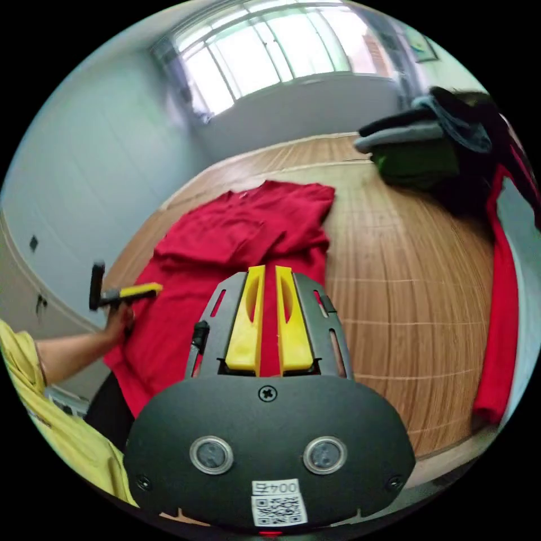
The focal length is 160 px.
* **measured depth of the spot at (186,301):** 36 cm
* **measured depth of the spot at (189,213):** 71 cm
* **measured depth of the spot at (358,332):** 21 cm
